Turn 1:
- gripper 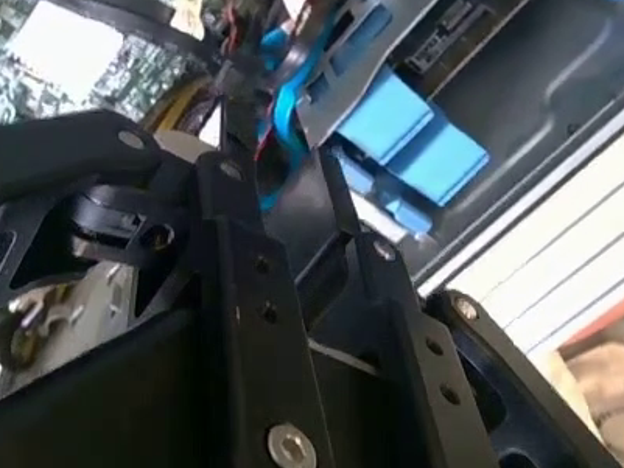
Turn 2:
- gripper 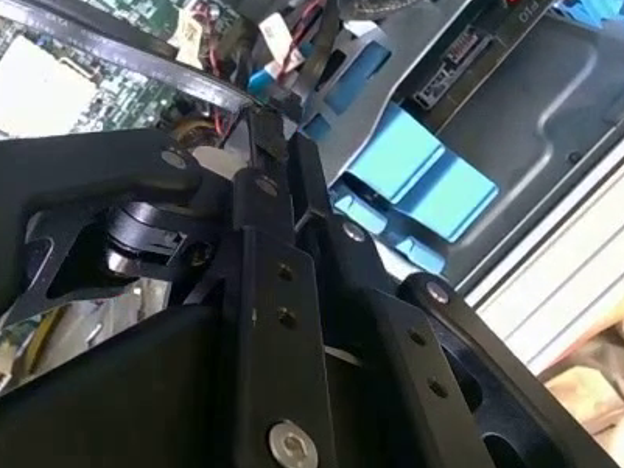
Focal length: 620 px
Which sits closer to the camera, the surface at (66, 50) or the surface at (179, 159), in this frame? The surface at (179, 159)
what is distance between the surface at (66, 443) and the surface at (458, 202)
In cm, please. About 18.0 cm
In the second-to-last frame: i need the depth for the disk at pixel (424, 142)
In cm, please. About 22.2 cm
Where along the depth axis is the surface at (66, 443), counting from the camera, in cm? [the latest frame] About 6.0 cm
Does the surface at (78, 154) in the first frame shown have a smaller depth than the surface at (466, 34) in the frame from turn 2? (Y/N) Y
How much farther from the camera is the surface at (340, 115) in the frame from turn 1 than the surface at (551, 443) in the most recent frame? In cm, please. 11.4 cm
